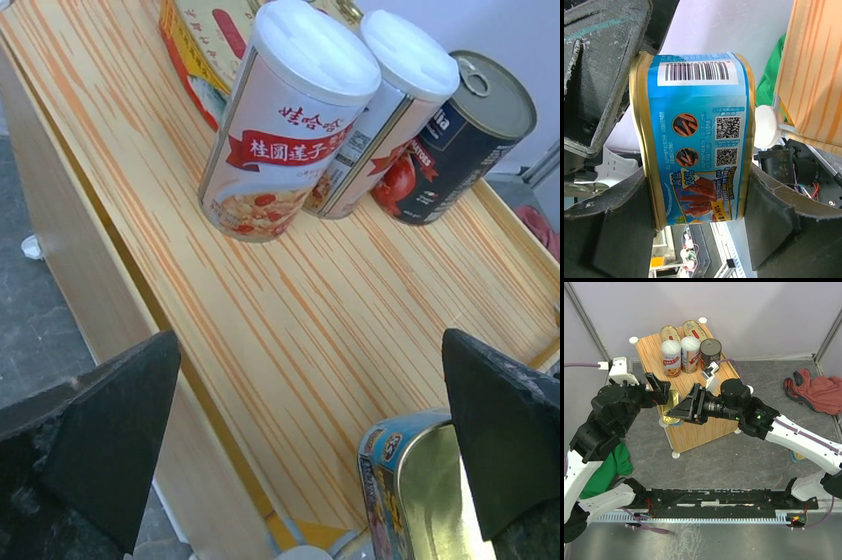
What's the range from the camera to the rectangular gold tin at 425,496?
Answer: 5.1 inches.
From the camera's point of view, how much farther is the surface at 97,114 than the surface at 86,433?
Answer: 8.0 inches.
I'd like the distance from the camera to the dark round tin at 454,134.
Answer: 10.9 inches.
